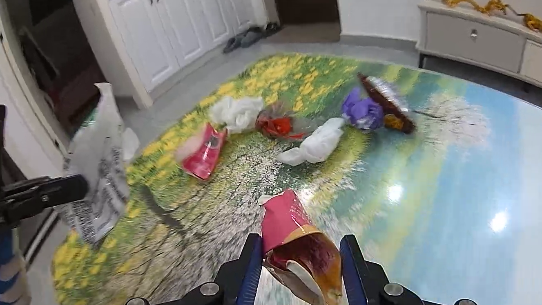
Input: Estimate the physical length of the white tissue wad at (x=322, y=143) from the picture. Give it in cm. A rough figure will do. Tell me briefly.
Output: 6 cm, roughly.
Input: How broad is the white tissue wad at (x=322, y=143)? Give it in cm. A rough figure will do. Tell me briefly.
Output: My estimate is 3 cm.
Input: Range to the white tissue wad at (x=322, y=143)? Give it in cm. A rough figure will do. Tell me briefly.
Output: 24 cm.
